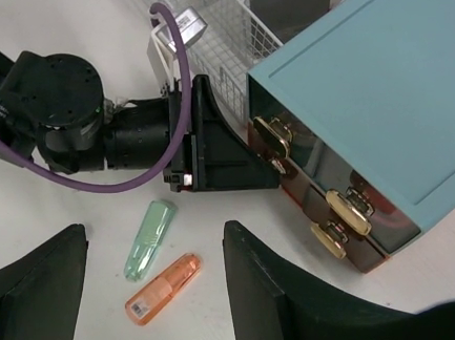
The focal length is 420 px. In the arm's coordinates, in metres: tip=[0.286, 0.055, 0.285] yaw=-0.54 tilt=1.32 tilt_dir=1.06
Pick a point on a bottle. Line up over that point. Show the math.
Bottle: pixel (149, 301)
Going straight down, the gripper lands at: (206, 321)
Gap right in the picture ≈ -0.052 m
Gap up in the picture ≈ 0.018 m
Picture right, in the arm's axes = (cos(yaw), sin(yaw)) = (cos(-0.54), sin(-0.54)) = (0.858, -0.514)
Picture up, in the arm's axes = (-sin(yaw), cos(yaw)) = (0.514, 0.858)
Move = gap right × picture right + gap up × picture up = -0.052 × (0.858, -0.514) + 0.018 × (0.514, 0.858) = (-0.035, 0.042) m
Goal = tip + move = (0.286, 0.055) + (-0.035, 0.042) = (0.251, 0.097) m
Length of the move = √((-0.035)² + 0.042²) = 0.055 m
Lined up before the move (within 0.02 m)? 0.055 ≥ 0.02, so no
